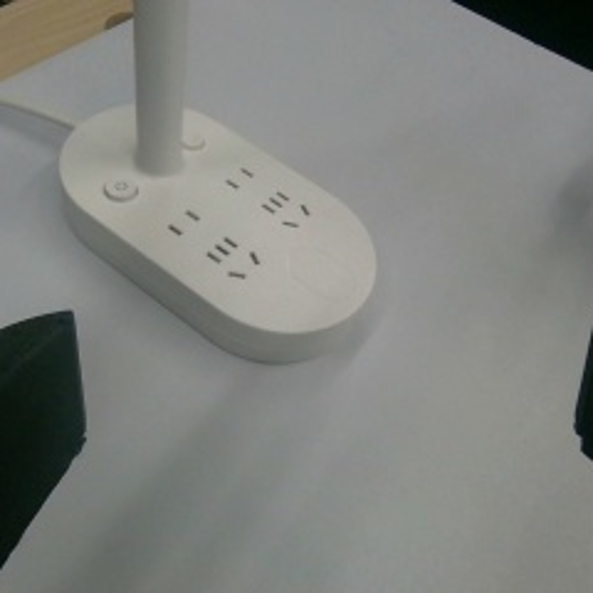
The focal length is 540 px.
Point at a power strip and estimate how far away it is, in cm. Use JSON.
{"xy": [226, 233], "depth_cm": 26.4}
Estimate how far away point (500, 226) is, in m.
0.349
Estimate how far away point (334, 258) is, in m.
0.268
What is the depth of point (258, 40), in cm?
41.6
